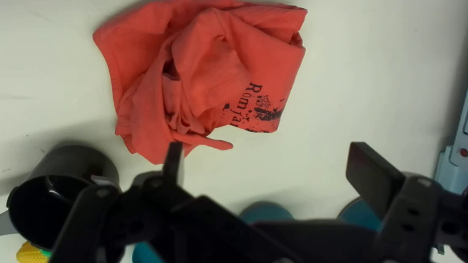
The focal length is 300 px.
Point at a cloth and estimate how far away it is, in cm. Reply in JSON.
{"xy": [204, 54], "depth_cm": 32.7}
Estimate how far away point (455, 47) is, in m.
0.433
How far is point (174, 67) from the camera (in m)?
0.326
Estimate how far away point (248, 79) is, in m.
0.335
